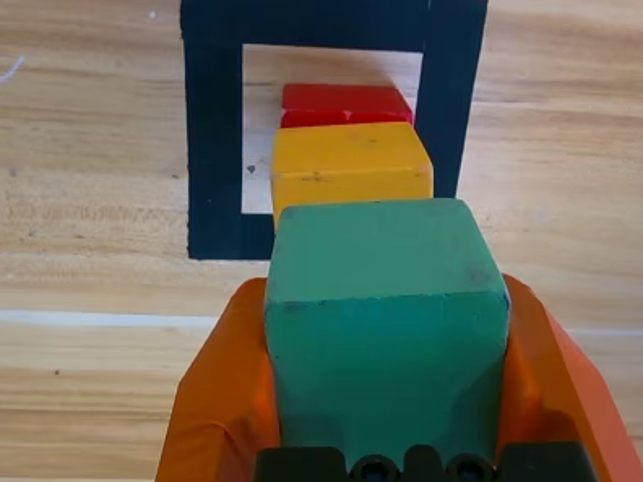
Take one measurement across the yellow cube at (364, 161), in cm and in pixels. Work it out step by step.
True size ≈ 4.0 cm
Edges: (271, 176), (424, 152)
Size in pixels = √((424 − 271)² + (176 − 152)²) = 155 px
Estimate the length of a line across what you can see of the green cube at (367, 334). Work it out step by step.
True size ≈ 4.0 cm
Edges: (268, 340), (506, 326)
Size in pixels = √((506 − 268)² + (340 − 326)²) = 238 px
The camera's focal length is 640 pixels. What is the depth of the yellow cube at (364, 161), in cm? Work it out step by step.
Depth = focal length × true size ÷ size in pixels = 640 × 4.0 ÷ 155 = 16.5 cm
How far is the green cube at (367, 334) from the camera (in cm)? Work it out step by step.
Depth = focal length × true size ÷ size in pixels = 640 × 4.0 ÷ 238 = 10.8 cm
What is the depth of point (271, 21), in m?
0.215
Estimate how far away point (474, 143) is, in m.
0.238
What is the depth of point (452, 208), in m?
0.124
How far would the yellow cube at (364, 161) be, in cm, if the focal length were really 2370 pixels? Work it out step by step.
Depth = focal length × true size ÷ size in pixels = 2370 × 4.0 ÷ 155 = 61.2 cm
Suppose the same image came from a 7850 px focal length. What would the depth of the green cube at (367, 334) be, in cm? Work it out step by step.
Depth = focal length × true size ÷ size in pixels = 7850 × 4.0 ÷ 238 = 131.9 cm
